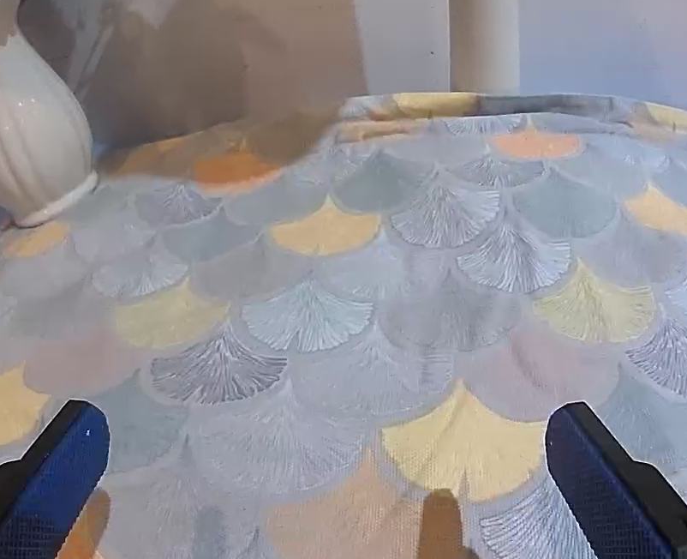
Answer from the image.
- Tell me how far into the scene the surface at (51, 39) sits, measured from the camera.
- 395 mm
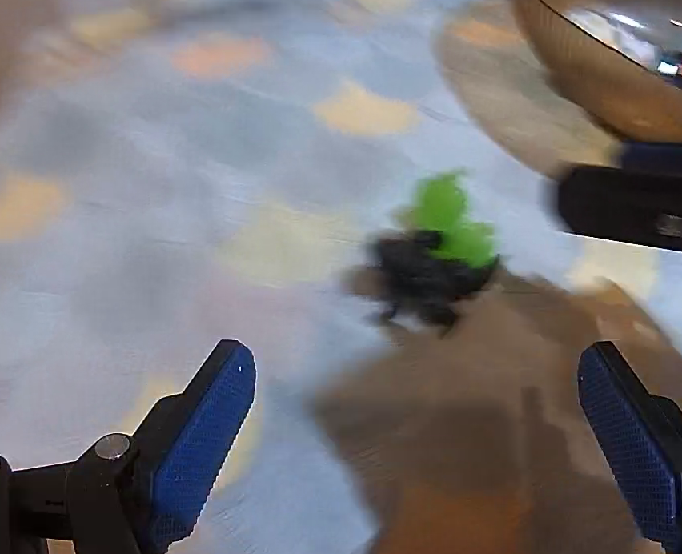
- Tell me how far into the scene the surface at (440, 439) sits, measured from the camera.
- 155 mm
